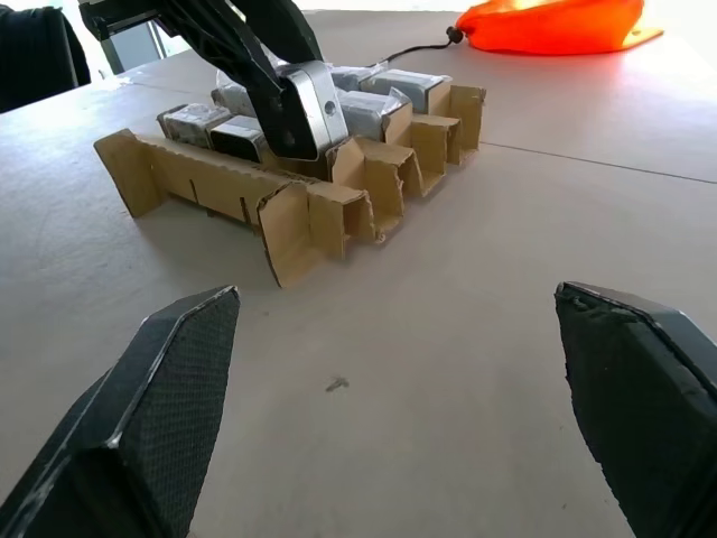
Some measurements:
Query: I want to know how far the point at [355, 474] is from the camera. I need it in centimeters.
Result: About 13.6 cm
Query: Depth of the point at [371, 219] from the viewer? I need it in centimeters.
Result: About 21.0 cm
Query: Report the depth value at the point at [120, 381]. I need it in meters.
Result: About 0.062 m
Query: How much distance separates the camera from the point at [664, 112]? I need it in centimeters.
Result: About 29.0 cm
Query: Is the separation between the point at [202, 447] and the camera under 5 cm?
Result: No
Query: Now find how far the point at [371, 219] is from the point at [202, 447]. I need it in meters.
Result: About 0.147 m
